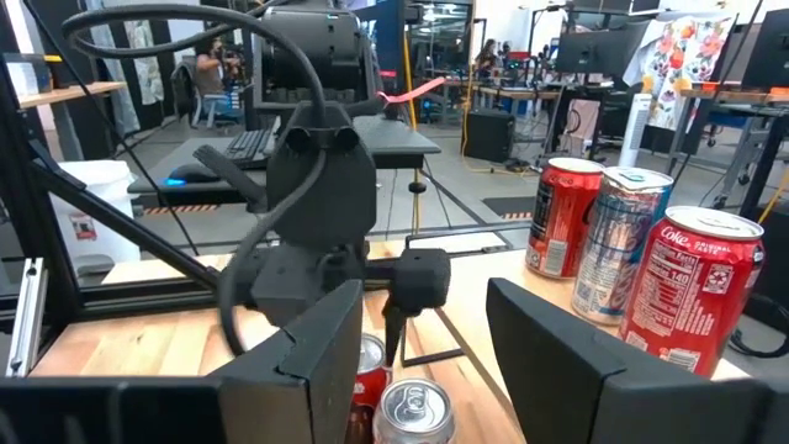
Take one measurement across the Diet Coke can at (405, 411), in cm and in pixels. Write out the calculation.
True size ≈ 5.7 cm
Edges: (376, 411), (451, 411)
Size in the image = 451 − 376 = 75 px
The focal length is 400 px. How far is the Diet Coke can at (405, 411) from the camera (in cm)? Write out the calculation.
Depth = focal length × true size ÷ size in the image = 400 × 5.7 ÷ 75 = 30.4 cm
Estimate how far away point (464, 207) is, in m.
3.251
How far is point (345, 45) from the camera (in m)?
0.266
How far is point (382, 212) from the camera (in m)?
3.005
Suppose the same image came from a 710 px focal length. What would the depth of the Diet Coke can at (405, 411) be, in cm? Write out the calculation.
Depth = focal length × true size ÷ size in the image = 710 × 5.7 ÷ 75 = 54.0 cm
